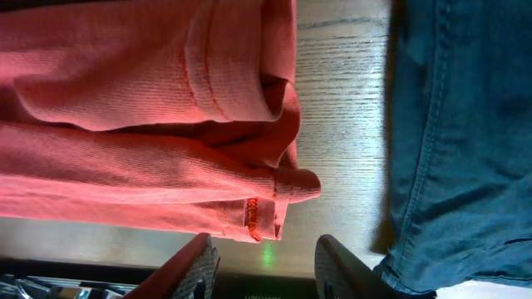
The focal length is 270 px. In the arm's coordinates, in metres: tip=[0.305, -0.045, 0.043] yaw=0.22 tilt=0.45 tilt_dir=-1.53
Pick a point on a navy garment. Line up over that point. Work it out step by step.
Navy garment: at (460, 166)
Going straight down, the gripper lands at: (267, 194)
Gap right in the image ≈ 0.066 m
Gap up in the image ≈ 0.020 m
Image right, in the arm's axes = (cos(yaw), sin(yaw)) = (cos(0.22), sin(0.22)) = (0.976, 0.218)
Image up, in the arm's axes = (-sin(yaw), cos(yaw)) = (-0.218, 0.976)
Move = gap right * image right + gap up * image up = 0.066 * (0.976, 0.218) + 0.020 * (-0.218, 0.976) = (0.060, 0.034) m
New position = tip + move = (0.305, -0.045) + (0.060, 0.034) = (0.365, -0.011) m
Length of the move = sqrt(0.060^2 + 0.034^2) = 0.069 m
Already lined up (within 0.02 m)? 0.069 >= 0.02, so no
